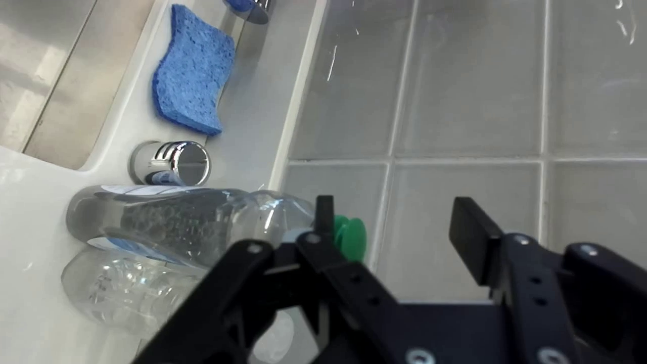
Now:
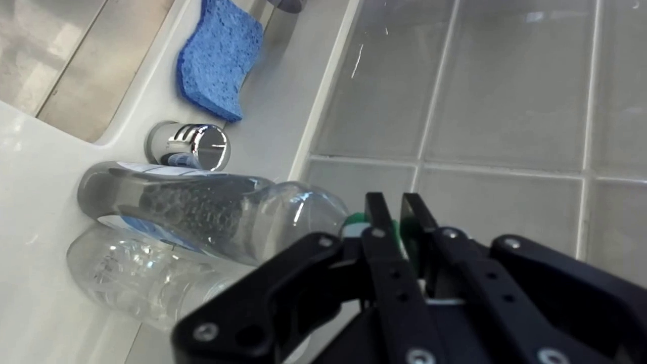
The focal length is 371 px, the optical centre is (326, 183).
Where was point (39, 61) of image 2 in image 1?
[26, 90]
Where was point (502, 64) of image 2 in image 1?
[462, 57]
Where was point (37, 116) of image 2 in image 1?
[25, 148]
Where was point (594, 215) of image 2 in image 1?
[554, 196]
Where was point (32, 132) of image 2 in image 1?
[20, 166]
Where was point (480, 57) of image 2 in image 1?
[441, 51]
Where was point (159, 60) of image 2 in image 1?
[134, 83]
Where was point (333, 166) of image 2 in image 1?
[311, 169]
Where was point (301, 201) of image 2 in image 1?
[271, 208]
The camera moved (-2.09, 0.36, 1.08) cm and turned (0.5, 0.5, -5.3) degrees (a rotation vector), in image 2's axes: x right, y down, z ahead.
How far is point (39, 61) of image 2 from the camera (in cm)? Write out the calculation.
In image 1: (26, 90)
Lens distortion: small
Corrected for the turn = (26, 90) rotated by (-0.5, -0.5, 5.3) degrees = (31, 65)
Disparity in x = 31 − 39 = -8 px, too small to triangulate
Estimated depth ≈ 38.1 cm
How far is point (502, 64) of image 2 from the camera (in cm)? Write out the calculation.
In image 1: (462, 57)
Lens distortion: small
Corrected for the turn = (462, 57) rotated by (-0.5, -0.5, 5.3) degrees = (469, 74)
Disparity in x = 469 − 502 = -33 px
Pixels from centre = 469 − 326 = 143 px
Depth = (focal length × move right − pixels from centre × move ahead) ÷ disparity = (371 × (-2.09) − 143 × 1.08) ÷ (-33) = (-775.39 − 154.44) ÷ (-33) = -929.83 ÷ (-33) = 28.2 cm
